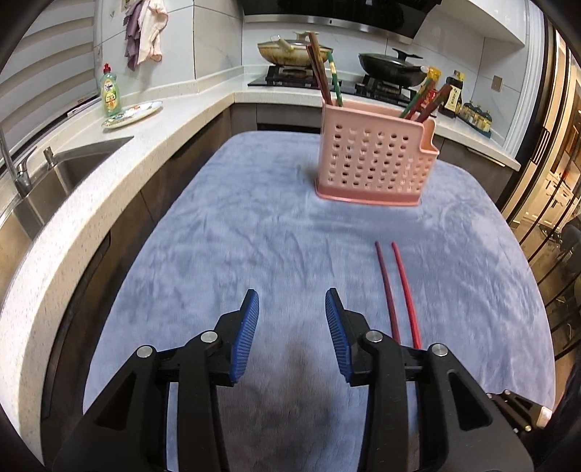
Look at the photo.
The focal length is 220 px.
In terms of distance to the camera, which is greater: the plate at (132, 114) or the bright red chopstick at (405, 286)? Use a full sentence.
Of the two, the plate at (132, 114) and the bright red chopstick at (405, 286), the farther is the plate.

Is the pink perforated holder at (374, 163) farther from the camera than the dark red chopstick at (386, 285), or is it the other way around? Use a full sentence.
For the pink perforated holder at (374, 163) versus the dark red chopstick at (386, 285), the deeper object is the pink perforated holder.

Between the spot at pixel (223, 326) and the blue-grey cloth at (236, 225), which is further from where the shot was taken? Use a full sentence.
For the blue-grey cloth at (236, 225) versus the spot at pixel (223, 326), the deeper object is the blue-grey cloth at (236, 225).

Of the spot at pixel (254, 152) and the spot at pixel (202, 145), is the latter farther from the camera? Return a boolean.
true

